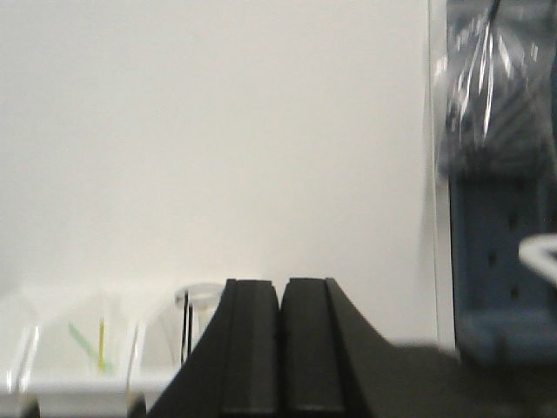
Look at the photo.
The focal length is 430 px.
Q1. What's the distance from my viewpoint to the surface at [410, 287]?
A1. 76.4 cm from the camera.

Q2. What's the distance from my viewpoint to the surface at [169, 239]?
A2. 79.1 cm from the camera.

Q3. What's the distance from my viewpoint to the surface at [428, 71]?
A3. 72.5 cm from the camera.

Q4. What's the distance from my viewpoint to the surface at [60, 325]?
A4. 67.2 cm from the camera.

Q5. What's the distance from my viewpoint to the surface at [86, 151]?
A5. 78.5 cm from the camera.

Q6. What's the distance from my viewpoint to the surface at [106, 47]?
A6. 76.0 cm from the camera.

